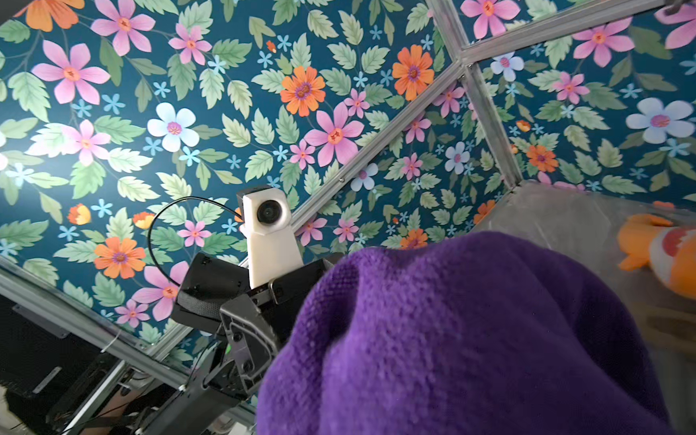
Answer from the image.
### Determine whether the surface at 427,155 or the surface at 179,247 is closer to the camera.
the surface at 179,247

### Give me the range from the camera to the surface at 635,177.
21.5 inches

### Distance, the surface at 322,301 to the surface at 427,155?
29.8 inches

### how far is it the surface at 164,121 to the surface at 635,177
38.3 inches

